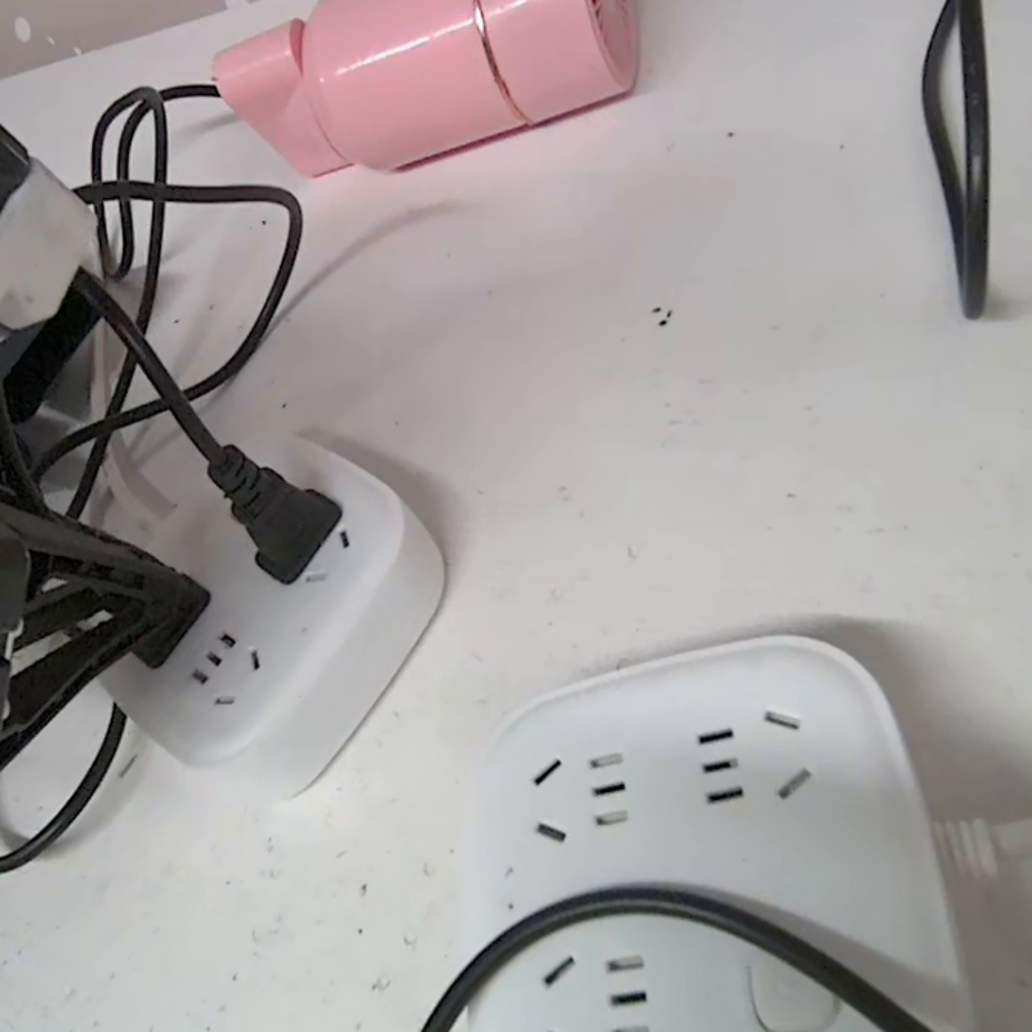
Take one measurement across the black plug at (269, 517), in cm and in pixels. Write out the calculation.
Real size ≈ 3.7 cm
Edges: (212, 481), (320, 549)
Size in the image = √((320 − 212)² + (549 − 481)²) = 128 px
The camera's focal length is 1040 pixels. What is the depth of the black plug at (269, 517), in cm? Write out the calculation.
Distance = focal length × real size / size in the image = 1040 × 3.7 / 128 = 30.1 cm
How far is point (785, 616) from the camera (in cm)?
26.4
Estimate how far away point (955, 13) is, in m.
0.34
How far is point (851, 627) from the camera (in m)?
0.26
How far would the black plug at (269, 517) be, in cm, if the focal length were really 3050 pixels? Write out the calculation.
Distance = focal length × real size / size in the image = 3050 × 3.7 / 128 = 88.2 cm
